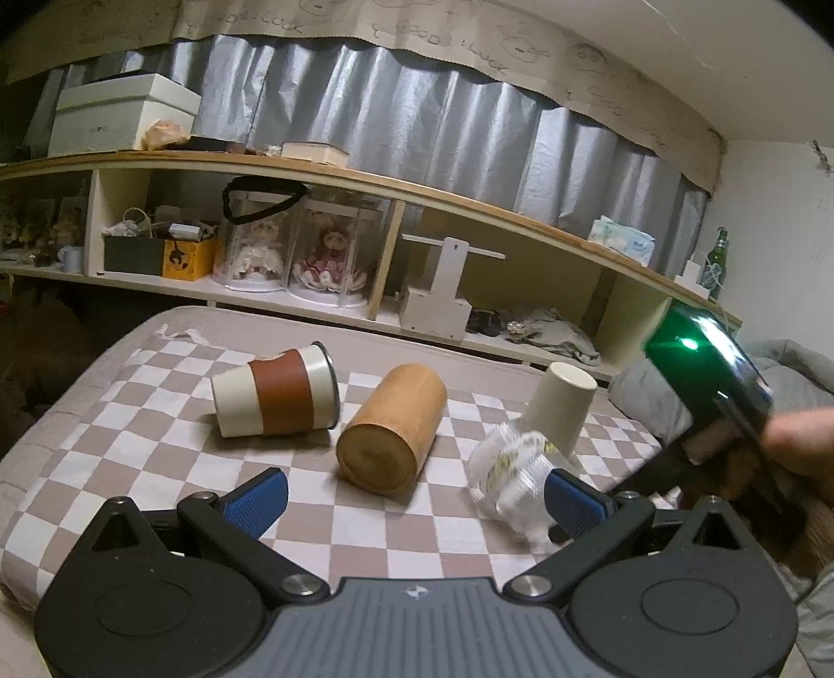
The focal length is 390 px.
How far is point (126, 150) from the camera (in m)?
0.525
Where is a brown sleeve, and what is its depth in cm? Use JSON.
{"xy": [276, 391], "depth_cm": 30.2}
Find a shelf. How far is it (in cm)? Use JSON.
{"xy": [417, 188], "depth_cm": 64.9}
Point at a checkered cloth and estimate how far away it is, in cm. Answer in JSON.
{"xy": [156, 417], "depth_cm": 29.9}
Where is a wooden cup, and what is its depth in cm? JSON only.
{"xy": [390, 427], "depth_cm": 28.2}
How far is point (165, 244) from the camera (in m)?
0.685
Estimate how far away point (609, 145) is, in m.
0.898
